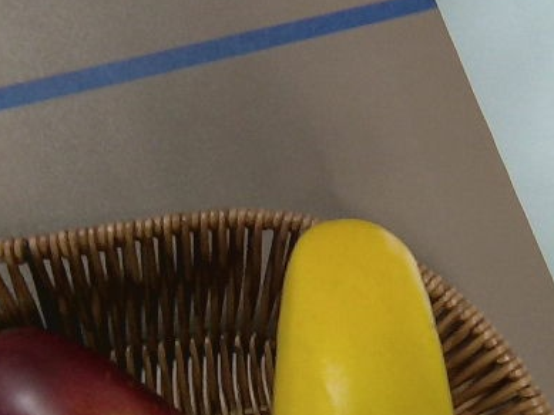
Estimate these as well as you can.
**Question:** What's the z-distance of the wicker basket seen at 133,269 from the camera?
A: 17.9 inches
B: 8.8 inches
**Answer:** B: 8.8 inches

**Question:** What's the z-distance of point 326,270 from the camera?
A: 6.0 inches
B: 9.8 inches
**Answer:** A: 6.0 inches

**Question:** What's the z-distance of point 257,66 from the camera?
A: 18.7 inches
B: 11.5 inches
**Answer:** B: 11.5 inches

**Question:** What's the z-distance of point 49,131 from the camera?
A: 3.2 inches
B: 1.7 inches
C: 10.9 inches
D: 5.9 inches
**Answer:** C: 10.9 inches

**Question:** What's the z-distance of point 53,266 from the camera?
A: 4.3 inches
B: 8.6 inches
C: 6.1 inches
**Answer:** B: 8.6 inches

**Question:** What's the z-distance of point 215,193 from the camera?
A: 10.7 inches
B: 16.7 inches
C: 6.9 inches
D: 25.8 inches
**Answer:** A: 10.7 inches

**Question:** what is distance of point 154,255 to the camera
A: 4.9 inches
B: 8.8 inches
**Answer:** B: 8.8 inches

